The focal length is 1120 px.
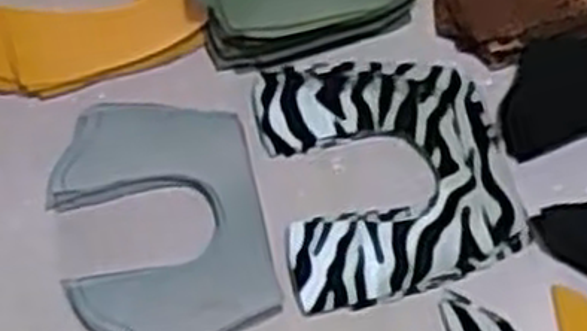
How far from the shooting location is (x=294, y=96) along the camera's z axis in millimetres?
687

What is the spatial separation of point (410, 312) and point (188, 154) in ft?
0.517

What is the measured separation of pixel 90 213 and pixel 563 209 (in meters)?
0.278

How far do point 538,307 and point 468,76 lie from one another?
0.510 feet

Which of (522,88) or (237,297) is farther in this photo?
(522,88)

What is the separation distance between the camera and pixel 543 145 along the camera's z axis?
0.726 m

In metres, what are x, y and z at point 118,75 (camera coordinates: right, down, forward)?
(-0.107, -0.056, 0.683)

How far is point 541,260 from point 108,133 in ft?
0.872

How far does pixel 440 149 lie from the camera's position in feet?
2.256

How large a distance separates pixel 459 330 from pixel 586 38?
8.86 inches

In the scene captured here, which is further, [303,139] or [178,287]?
[303,139]

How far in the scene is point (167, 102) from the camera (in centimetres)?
68.1

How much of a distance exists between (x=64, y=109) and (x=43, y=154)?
0.034m

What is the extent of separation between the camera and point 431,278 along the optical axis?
0.647 m

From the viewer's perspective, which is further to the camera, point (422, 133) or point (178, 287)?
point (422, 133)

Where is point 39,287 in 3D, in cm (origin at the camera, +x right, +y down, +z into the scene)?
(-14.2, 6.8, 61.7)

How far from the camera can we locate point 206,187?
65.4 centimetres

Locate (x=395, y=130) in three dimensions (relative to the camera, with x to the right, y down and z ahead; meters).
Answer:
(0.062, -0.021, 0.689)

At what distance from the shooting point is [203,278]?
62.3 centimetres

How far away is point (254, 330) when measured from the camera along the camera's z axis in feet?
2.032

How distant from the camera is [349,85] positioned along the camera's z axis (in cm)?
69.2
